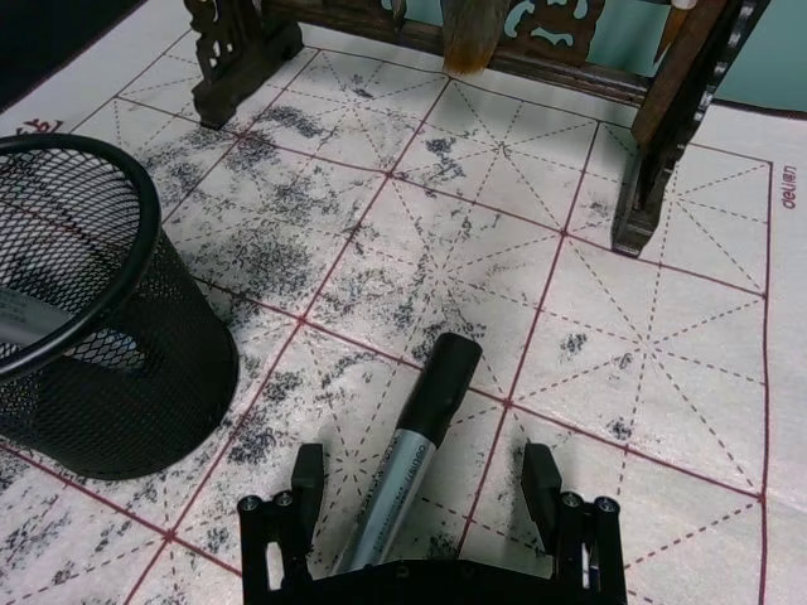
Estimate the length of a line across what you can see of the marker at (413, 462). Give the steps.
Physical size ≈ 1.6 cm
Edge pixels: (389, 451), (428, 469)
Size in pixels = √((428 − 389)² + (469 − 451)²) = 43 px
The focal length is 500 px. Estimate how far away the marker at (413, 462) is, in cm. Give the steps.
Depth = focal length × physical size / size in pixels = 500 × 1.6 / 43 = 18.6 cm
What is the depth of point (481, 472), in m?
0.19
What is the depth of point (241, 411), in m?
0.21
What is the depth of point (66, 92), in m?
0.32
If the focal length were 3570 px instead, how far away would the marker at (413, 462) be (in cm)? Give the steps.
Depth = focal length × physical size / size in pixels = 3570 × 1.6 / 43 = 132.8 cm
